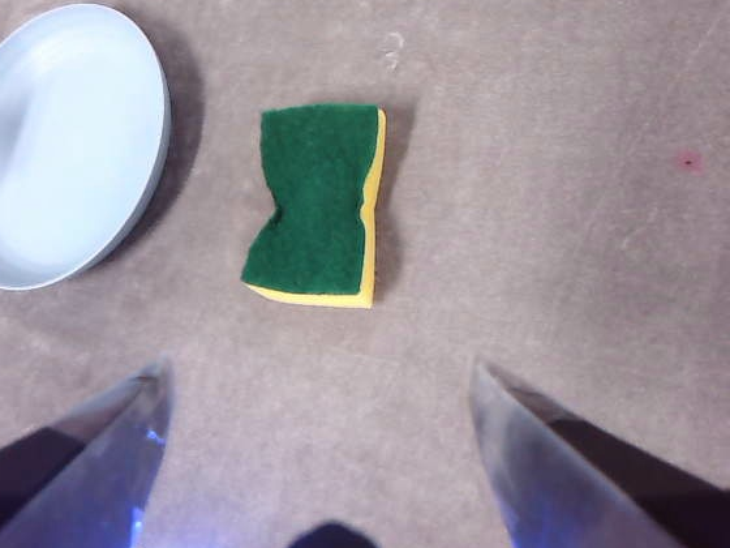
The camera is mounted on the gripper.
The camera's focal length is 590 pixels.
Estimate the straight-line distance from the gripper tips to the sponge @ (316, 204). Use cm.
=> 17.3 centimeters
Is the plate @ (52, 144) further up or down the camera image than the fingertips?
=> up
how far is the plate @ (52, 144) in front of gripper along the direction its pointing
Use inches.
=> 12.3 inches
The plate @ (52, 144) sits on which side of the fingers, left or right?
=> left
